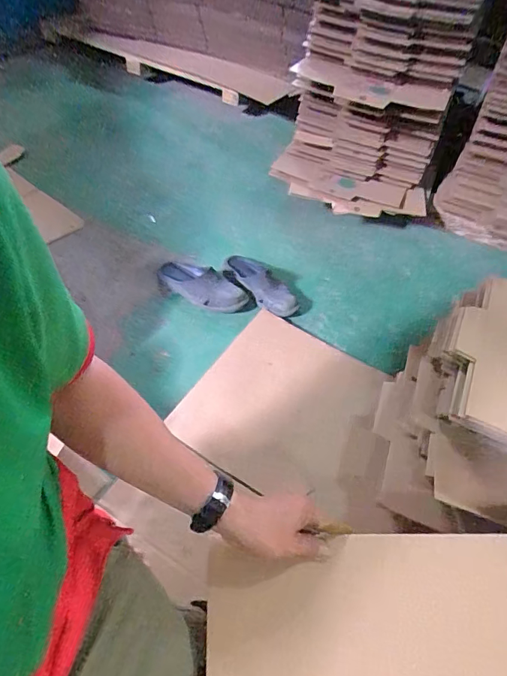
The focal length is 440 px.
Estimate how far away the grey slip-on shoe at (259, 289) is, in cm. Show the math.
Edges: (231, 256), (292, 316)
True size across the line of sight ≈ 22.7 cm
Size in pixels = √((292 − 231)² + (316 − 256)²) = 86 px
Depth = focal length × true size / size in pixels = 440 × 22.7 / 86 = 116.1 cm
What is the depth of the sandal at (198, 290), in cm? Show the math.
Edges: (162, 265), (245, 306)
True size across the line of sight ≈ 24.2 cm
Size in pixels = √((245 − 162)² + (306 − 265)²) = 93 px
Depth = focal length × true size / size in pixels = 440 × 24.2 / 93 = 114.5 cm
